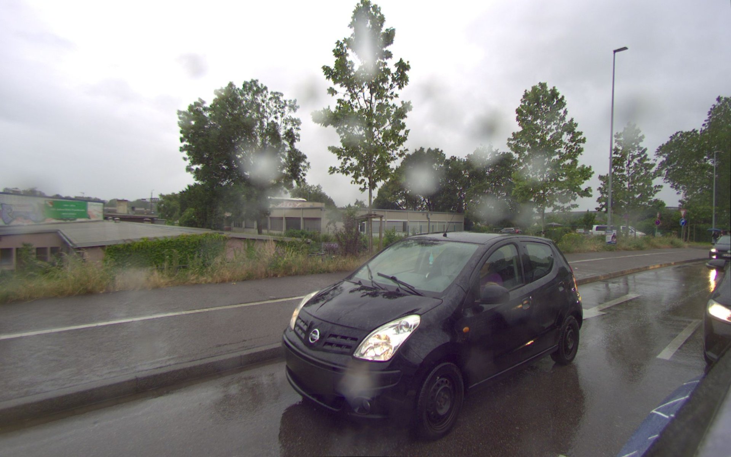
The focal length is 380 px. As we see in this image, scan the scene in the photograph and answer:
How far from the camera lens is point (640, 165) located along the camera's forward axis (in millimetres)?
26475

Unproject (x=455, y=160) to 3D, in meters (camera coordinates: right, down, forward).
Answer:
(18.08, -11.75, 72.06)

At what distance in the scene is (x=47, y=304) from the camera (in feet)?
18.8

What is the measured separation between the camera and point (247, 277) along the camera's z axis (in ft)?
28.2

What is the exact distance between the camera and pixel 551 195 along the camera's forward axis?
18957 mm

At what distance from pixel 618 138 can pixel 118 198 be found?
64483 mm

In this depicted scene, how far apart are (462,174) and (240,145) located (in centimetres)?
4702

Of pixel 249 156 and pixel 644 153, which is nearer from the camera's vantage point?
pixel 644 153

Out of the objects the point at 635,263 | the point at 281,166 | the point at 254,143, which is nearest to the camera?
the point at 635,263

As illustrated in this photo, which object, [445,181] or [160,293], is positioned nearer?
[160,293]

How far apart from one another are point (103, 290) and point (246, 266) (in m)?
2.80

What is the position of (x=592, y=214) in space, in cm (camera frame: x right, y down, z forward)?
(4203, -160, 6840)

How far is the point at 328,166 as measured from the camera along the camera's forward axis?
12202 mm

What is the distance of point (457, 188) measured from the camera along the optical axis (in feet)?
231

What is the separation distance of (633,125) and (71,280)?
3286 centimetres

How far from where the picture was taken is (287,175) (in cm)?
3970

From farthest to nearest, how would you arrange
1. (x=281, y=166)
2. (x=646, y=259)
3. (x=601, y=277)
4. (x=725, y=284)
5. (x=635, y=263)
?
1. (x=281, y=166)
2. (x=646, y=259)
3. (x=635, y=263)
4. (x=601, y=277)
5. (x=725, y=284)

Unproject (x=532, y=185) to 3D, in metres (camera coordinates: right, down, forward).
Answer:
(8.83, -1.92, 19.40)

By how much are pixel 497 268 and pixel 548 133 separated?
19.4m

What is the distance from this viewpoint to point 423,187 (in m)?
73.5

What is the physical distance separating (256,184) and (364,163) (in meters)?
22.9

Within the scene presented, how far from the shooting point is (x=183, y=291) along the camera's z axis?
690 centimetres

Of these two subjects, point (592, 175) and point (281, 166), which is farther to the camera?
point (281, 166)
